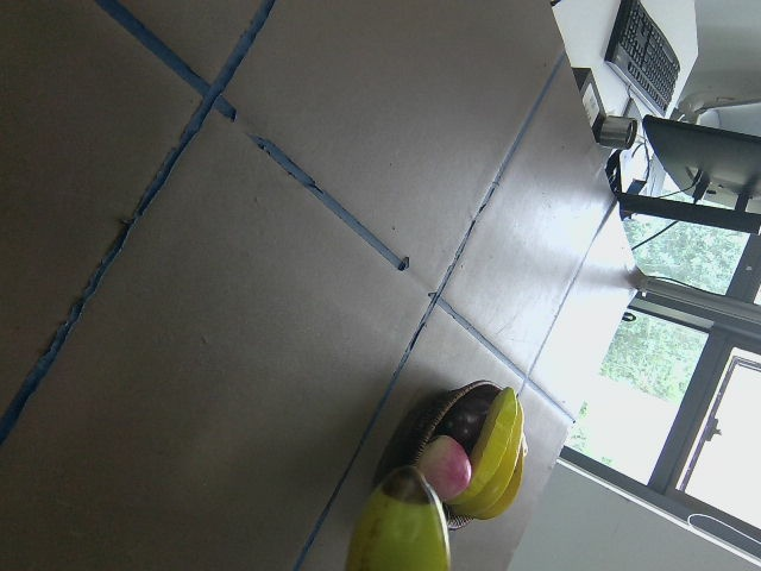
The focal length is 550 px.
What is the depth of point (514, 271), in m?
0.853
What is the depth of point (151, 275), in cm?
40.9
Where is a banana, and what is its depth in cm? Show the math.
Position in the image: (492, 443)
Edge pixels: (464, 504), (514, 392)
Size in the image = √((514 - 464)² + (504 - 392)²) = 123 px
Real size ≈ 17.0 cm
Depth = focal length × real size / size in the image = 550 × 17.0 / 123 = 76.0 cm
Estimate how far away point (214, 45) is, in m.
0.394
